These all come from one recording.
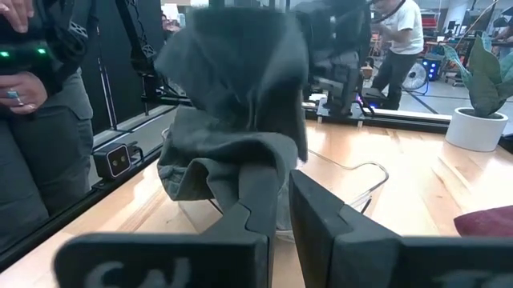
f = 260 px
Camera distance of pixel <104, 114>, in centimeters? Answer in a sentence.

That's 310.6 cm.

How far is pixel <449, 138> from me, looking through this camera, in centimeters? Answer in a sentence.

That's 65.6 cm.

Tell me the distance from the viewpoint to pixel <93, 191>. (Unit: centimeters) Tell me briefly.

Roughly 40.1 cm.

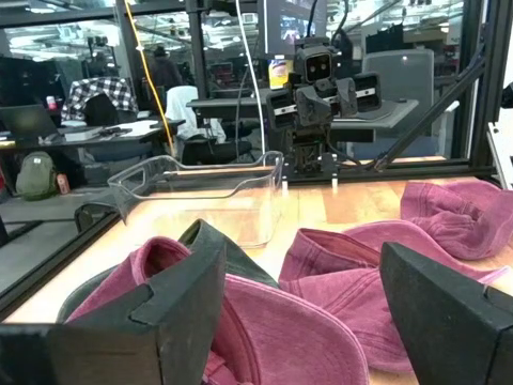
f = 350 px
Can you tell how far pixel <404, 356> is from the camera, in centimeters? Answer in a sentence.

That's 29.4 cm.

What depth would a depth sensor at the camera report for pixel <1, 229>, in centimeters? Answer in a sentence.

I'd estimate 313.7 cm.

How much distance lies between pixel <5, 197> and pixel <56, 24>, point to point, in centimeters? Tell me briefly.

About 224.7 cm, straight-line.

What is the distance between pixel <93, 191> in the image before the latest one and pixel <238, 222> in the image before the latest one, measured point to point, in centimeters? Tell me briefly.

roughly 42.0 cm

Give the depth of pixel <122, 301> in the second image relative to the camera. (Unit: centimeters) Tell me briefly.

Looks like 6.6 cm.

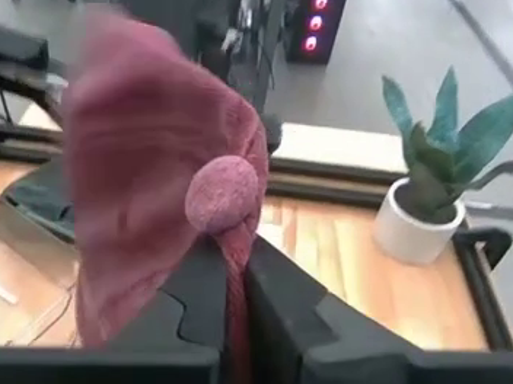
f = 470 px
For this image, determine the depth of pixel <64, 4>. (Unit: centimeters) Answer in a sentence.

It's about 324.7 cm away.

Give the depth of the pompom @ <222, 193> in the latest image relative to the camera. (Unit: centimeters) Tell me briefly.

Maybe 10.1 cm.

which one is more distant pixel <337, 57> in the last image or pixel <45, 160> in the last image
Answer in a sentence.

The farther one is pixel <337, 57> in the last image.

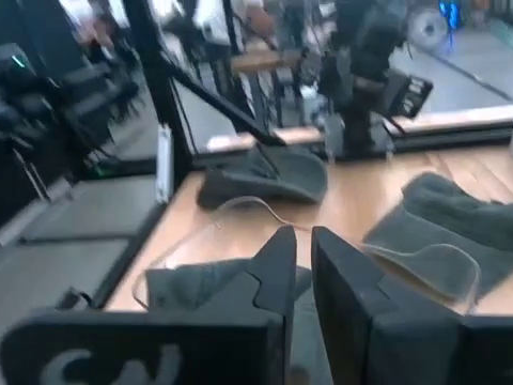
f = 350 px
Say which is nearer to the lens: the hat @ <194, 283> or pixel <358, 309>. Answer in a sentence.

Pixel <358, 309> is nearer.

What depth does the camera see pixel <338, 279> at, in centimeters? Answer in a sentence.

Its depth is about 7.7 cm.

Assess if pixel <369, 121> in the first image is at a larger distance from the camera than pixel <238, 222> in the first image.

Yes

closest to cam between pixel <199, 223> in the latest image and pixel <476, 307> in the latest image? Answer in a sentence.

Pretty sure it's pixel <476, 307> in the latest image.

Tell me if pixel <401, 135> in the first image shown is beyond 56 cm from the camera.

Yes

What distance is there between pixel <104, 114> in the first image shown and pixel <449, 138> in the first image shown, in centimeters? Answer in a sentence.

I'd say 338.2 cm.

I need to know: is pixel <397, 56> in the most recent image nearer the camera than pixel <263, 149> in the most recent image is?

Yes

